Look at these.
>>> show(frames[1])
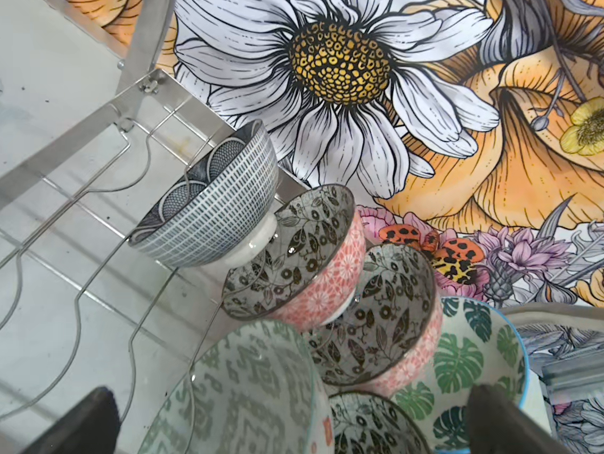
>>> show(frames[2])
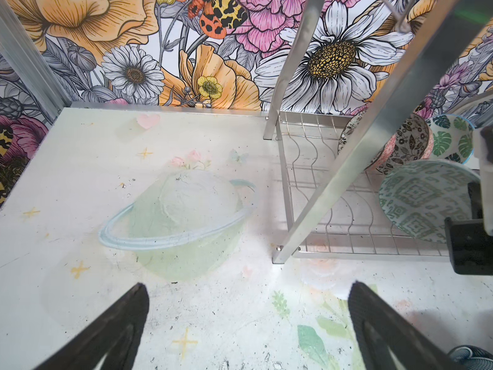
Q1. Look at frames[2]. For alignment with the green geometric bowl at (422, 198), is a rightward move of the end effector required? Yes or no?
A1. yes

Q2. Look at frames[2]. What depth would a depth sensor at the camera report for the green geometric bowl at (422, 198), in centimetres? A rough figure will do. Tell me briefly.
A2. Depth: 30 centimeters.

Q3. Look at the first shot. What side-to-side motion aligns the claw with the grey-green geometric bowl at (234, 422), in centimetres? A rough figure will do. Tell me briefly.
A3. About 3 centimeters to the left, I think.

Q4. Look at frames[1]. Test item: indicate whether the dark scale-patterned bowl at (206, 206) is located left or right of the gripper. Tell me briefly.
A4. Looks like left.

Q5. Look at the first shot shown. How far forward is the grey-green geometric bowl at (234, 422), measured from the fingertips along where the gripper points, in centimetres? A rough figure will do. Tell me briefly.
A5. 8 centimeters or so.

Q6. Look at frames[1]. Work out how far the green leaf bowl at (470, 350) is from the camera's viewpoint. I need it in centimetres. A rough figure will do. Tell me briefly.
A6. About 31 centimeters.

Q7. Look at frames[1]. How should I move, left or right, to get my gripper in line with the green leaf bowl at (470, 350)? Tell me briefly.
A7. My answer: right.

